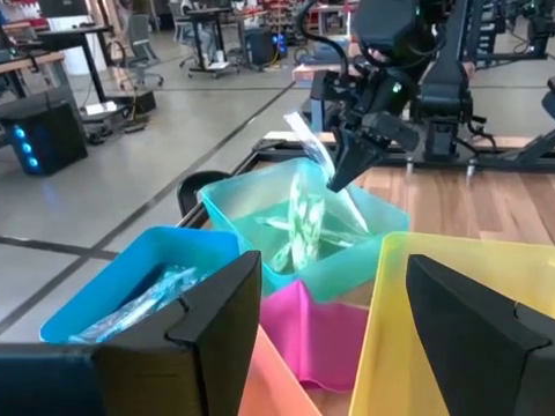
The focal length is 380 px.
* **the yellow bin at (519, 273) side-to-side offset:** 0.23 meters to the right.
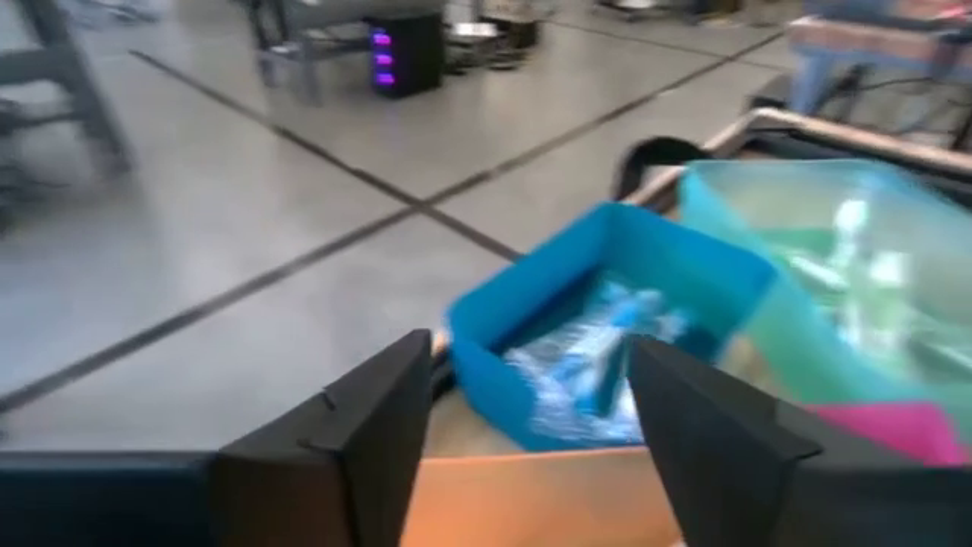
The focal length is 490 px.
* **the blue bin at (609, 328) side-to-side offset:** 0.06 meters to the right.
